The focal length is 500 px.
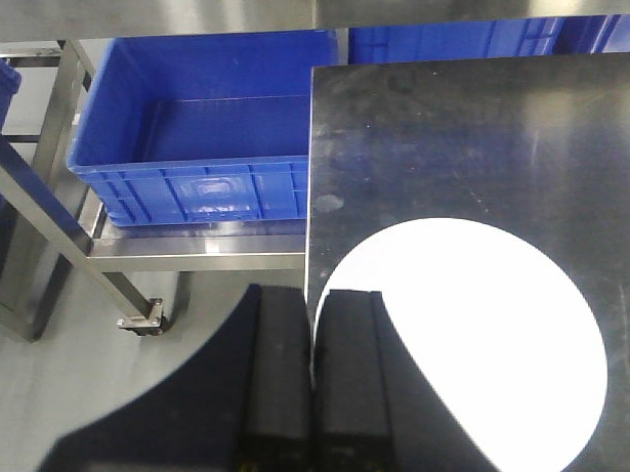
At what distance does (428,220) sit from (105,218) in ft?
2.382

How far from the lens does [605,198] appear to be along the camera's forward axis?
1.321ft

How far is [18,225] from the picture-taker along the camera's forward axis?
1376 mm

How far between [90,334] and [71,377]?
4.26 inches

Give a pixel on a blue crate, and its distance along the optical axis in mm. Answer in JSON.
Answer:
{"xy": [201, 163], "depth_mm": 765}

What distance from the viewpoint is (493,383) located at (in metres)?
0.333

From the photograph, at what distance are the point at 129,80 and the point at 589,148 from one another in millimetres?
856

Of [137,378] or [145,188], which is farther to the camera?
[137,378]

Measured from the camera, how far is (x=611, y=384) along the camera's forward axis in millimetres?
336

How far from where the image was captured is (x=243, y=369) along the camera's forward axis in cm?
8.3

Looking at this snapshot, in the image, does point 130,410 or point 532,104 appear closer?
point 130,410

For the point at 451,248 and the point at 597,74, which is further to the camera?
the point at 597,74

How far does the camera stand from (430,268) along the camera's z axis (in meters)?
0.377

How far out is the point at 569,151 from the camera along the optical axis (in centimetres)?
42.8

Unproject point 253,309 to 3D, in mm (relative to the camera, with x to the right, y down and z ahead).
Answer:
(-13, 15, 104)

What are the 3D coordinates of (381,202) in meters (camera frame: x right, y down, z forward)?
(0.055, -0.028, 0.421)

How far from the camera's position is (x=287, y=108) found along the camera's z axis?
41.76 inches

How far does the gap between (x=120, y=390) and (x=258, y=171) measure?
2.375 feet
